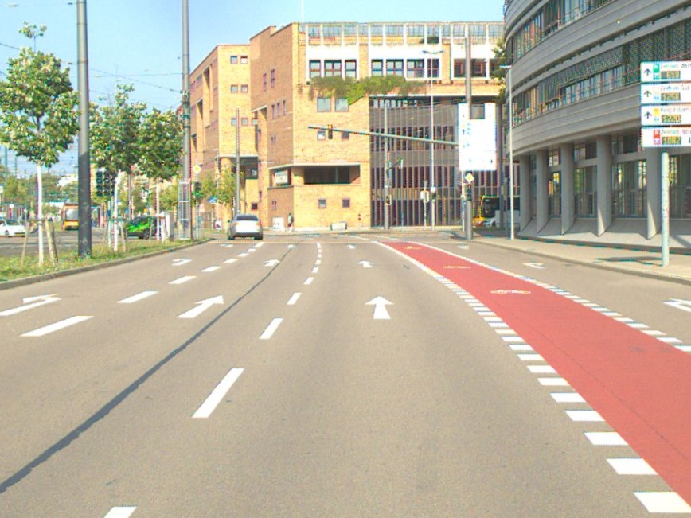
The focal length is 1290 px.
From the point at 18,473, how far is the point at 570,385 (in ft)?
17.6

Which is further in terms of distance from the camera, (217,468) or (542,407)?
(542,407)

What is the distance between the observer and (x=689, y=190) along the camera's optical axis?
47704 mm

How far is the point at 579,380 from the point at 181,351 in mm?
4711

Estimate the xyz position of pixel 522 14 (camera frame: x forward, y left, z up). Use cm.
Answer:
(6533, -908, 1196)

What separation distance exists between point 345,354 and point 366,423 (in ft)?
14.7

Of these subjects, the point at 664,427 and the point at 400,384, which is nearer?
the point at 664,427

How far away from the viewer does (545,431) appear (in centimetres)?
903

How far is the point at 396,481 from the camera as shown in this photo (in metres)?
7.33

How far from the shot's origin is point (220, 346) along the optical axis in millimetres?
14617

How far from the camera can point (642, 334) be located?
16.0 metres

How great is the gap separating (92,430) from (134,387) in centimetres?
231

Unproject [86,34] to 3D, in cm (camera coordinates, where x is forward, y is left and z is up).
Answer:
(3757, 750, 620)

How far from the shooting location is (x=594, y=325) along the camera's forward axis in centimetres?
1716

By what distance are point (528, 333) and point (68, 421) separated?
7.81 metres

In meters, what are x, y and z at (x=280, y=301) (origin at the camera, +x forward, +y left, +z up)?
(21.86, 1.09, -0.67)

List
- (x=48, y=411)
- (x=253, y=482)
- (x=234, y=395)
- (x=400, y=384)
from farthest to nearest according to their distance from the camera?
(x=400, y=384) → (x=234, y=395) → (x=48, y=411) → (x=253, y=482)

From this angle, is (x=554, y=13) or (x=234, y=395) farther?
(x=554, y=13)

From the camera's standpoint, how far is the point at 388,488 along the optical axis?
7.15m

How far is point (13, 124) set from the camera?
3409 cm

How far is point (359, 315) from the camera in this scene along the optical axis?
18.7 m

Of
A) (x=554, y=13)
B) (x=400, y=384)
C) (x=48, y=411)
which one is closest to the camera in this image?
(x=48, y=411)

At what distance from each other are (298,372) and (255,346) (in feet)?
8.00
